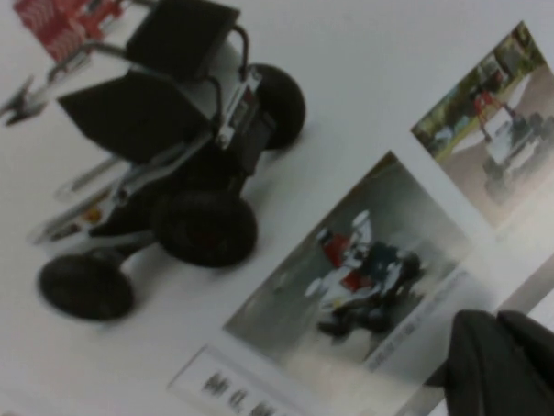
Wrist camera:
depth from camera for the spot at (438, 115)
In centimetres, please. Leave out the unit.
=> 11.7
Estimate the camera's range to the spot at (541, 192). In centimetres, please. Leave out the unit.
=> 12.9
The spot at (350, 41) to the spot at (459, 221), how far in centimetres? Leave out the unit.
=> 4.8
